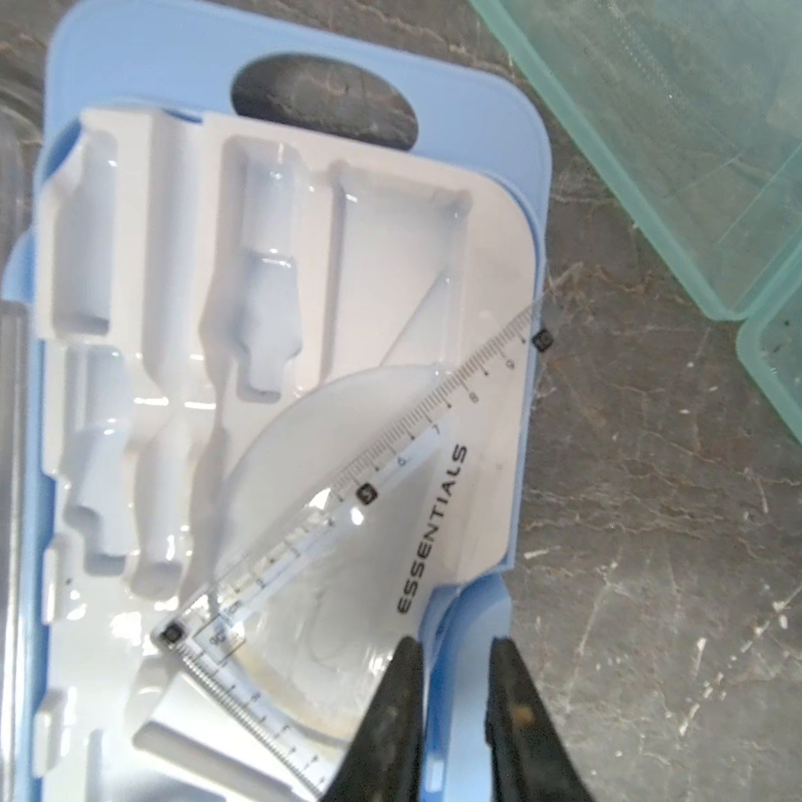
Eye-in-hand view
side offset the ruler at [203, 633] (cm):
left by 5
